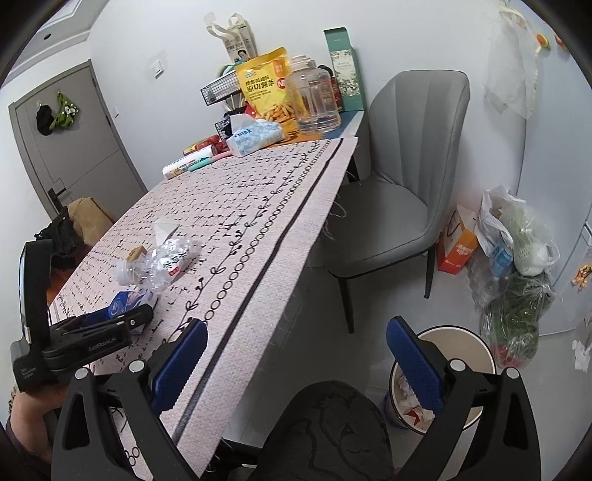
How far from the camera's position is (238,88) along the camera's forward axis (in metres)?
0.723

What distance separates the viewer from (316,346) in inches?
35.30

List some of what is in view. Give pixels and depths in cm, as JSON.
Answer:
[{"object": "white bin", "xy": [477, 348], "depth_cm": 33.8}, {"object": "grey chair", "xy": [400, 178], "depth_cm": 77.1}, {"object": "tissue pack", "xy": [255, 137], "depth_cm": 51.9}, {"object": "jar", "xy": [315, 100], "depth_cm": 47.5}]

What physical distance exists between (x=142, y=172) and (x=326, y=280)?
5.720ft

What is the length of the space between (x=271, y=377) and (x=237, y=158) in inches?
32.54

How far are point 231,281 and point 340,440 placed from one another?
232mm

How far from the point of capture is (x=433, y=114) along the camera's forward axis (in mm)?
475

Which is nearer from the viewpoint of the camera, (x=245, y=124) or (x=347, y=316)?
(x=245, y=124)

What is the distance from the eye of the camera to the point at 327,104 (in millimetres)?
486

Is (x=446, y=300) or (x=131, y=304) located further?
(x=446, y=300)

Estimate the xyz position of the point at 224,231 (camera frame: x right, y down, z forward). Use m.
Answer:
(-0.094, -0.029, 0.284)

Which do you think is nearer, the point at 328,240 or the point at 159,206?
the point at 159,206

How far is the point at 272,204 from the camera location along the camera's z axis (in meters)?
0.300

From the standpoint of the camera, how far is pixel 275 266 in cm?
21.3

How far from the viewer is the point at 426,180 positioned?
62.4cm

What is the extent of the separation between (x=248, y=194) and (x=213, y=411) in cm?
30.2

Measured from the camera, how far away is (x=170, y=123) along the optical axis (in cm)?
110.8

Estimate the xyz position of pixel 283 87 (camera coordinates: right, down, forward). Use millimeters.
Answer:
(-37, -502, 551)
